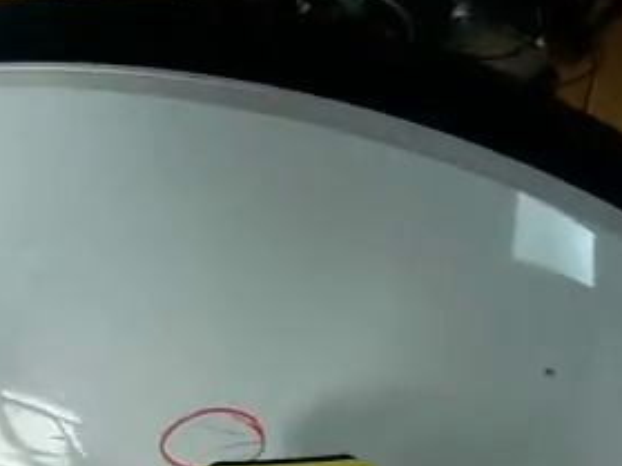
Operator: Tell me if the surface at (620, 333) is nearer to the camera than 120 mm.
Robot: No
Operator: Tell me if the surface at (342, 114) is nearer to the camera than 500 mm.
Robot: Yes
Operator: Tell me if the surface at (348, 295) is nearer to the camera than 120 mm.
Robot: No
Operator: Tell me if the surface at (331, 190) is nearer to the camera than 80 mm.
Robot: No
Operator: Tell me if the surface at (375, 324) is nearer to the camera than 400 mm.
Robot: Yes
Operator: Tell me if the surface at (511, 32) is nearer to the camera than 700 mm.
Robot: No
